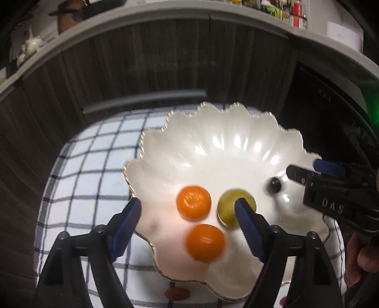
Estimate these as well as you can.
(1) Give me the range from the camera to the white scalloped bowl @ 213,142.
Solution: 25.8 centimeters
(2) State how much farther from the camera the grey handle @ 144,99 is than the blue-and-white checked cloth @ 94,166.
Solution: 30.9 centimeters
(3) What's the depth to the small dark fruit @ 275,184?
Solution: 19.9 centimeters
